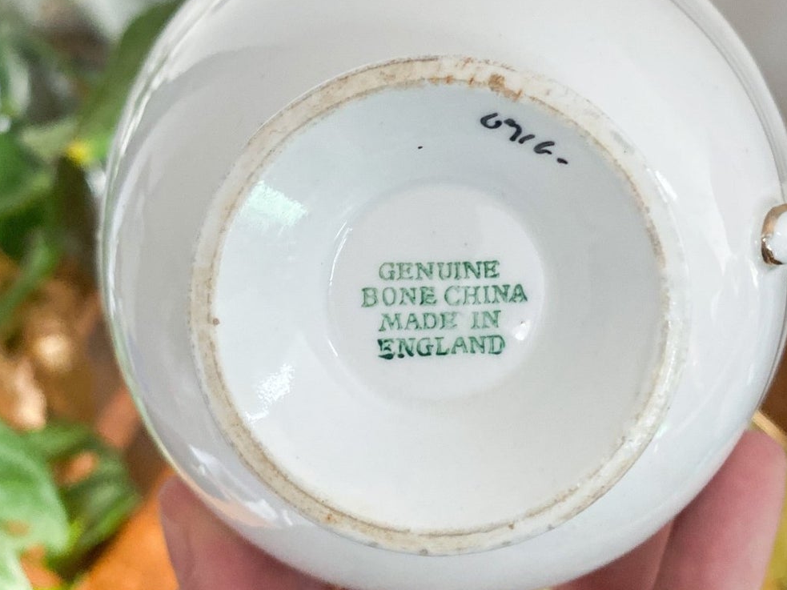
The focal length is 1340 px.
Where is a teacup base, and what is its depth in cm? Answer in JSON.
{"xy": [436, 303], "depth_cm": 16.6}
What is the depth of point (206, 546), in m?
0.203
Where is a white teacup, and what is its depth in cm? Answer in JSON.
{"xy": [467, 240], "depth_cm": 16.6}
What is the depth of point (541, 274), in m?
0.168
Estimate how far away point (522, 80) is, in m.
0.149
